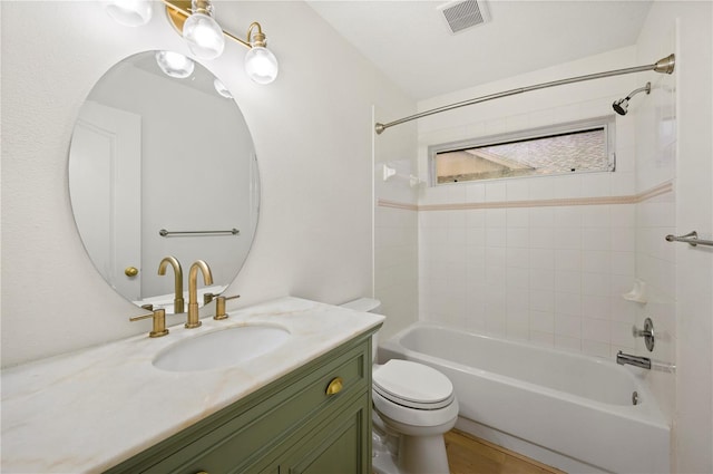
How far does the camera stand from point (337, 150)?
1.74 metres

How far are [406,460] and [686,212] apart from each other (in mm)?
1646

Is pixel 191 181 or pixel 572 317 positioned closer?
pixel 191 181

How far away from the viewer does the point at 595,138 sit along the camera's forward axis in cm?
206

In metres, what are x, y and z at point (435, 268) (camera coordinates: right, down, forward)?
(0.74, 0.29, 2.63)

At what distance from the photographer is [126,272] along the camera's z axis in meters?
0.90

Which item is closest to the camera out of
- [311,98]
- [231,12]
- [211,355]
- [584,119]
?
[211,355]

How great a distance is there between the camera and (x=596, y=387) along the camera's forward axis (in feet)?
6.07

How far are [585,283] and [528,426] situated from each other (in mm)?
1092

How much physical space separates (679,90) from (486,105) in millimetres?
1294

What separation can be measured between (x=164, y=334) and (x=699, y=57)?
2.14 metres

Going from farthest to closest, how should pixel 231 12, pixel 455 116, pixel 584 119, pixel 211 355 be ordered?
pixel 455 116 > pixel 584 119 > pixel 231 12 > pixel 211 355

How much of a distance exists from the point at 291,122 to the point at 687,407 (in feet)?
6.88

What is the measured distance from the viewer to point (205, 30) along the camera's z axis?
93cm

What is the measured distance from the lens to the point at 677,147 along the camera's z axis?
46.9 inches

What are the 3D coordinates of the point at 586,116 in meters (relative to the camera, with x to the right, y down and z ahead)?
(1.64, -0.86, 2.00)

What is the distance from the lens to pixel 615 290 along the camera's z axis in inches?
75.5

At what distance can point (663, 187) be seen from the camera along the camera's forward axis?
1.36 meters

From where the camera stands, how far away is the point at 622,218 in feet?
6.22

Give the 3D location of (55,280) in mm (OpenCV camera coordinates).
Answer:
(-812, 117, 758)

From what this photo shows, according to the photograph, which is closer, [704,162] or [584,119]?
[704,162]

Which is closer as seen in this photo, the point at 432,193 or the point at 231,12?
the point at 231,12

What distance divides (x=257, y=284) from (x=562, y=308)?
2.16 m
